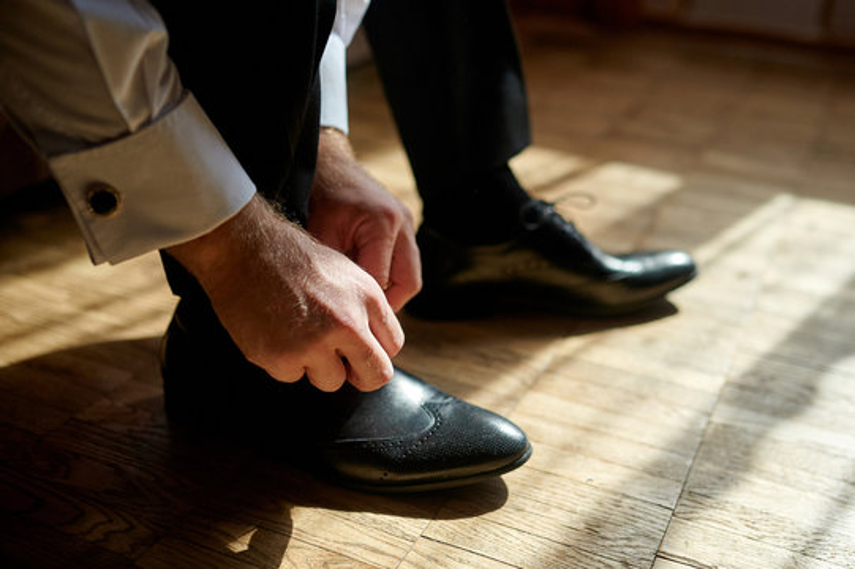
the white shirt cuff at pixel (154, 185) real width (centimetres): 7
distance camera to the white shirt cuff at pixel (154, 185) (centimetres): 72
